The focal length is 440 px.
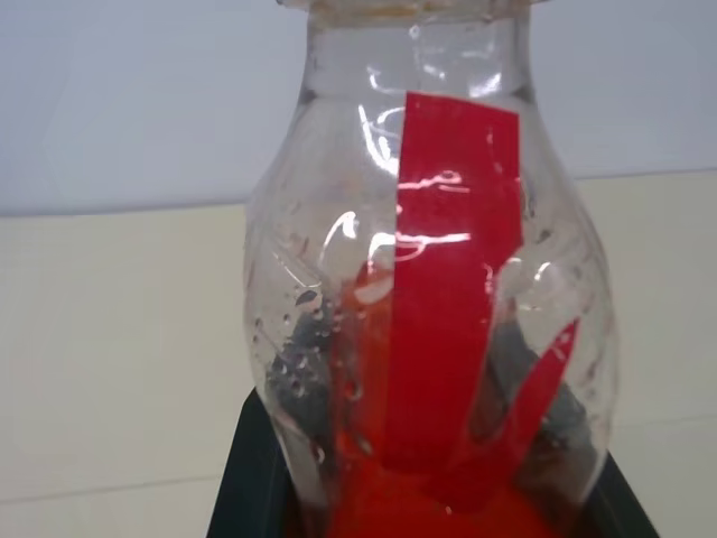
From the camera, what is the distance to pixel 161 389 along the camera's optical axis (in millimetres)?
274

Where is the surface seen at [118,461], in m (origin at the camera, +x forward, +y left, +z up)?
(0.228, 0.125, -0.099)

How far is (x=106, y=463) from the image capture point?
0.23m

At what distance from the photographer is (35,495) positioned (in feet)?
0.70

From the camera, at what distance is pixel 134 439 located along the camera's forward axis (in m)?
0.24

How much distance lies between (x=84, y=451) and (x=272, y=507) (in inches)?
9.18

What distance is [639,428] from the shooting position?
0.743ft

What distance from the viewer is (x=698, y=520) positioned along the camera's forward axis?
187 mm

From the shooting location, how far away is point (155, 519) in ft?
0.66

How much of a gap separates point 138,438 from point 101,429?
0.084 feet

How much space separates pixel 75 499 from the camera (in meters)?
0.21

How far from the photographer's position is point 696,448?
0.21 m

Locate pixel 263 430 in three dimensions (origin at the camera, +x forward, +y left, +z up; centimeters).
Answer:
(6.4, 1.4, -2.3)

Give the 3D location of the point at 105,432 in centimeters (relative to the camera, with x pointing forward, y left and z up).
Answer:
(24.6, 14.1, -9.0)
